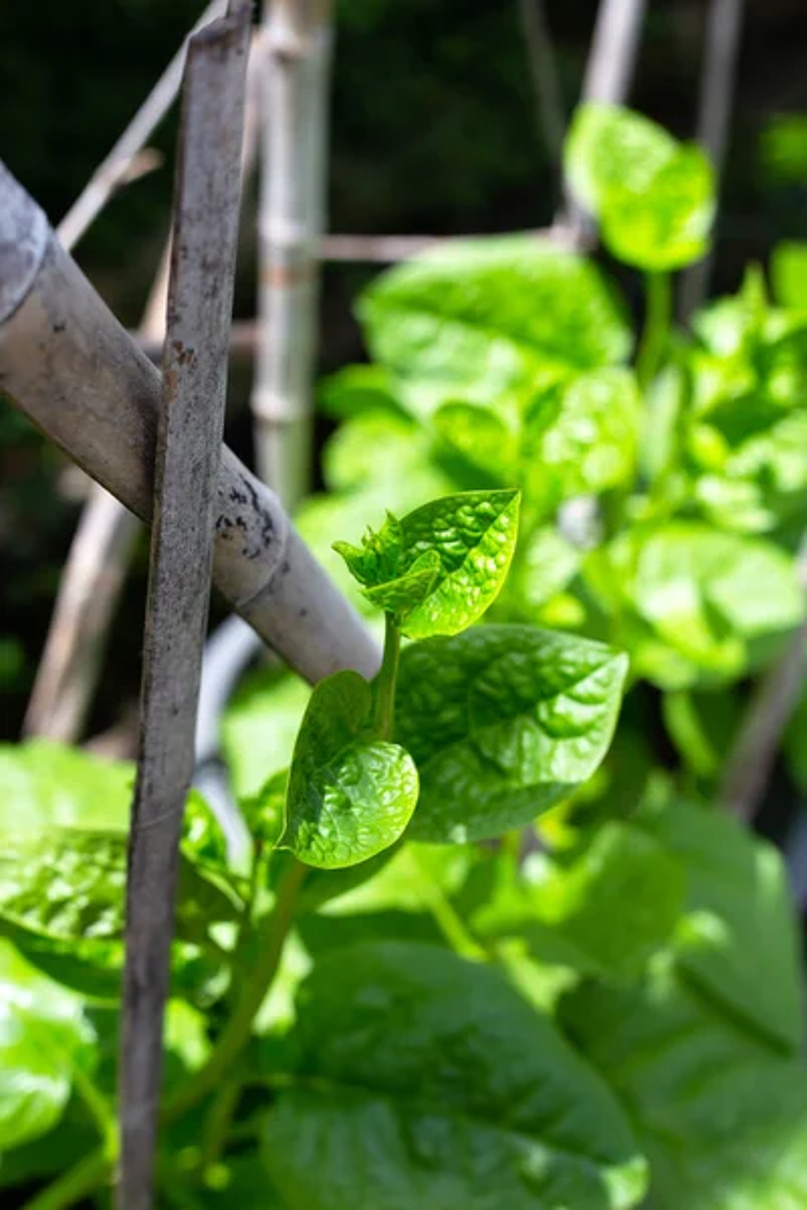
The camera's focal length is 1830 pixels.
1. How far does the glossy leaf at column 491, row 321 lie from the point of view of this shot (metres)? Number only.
0.944
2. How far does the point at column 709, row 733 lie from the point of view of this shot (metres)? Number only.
1.206
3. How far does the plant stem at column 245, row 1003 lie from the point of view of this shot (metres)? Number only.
0.645
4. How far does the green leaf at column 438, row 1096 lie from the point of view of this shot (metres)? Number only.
0.687
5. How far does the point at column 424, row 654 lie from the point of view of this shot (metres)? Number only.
0.613
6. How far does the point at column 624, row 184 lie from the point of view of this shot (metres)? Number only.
0.858
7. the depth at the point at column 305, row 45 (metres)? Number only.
0.977
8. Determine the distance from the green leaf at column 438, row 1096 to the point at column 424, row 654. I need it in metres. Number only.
0.184
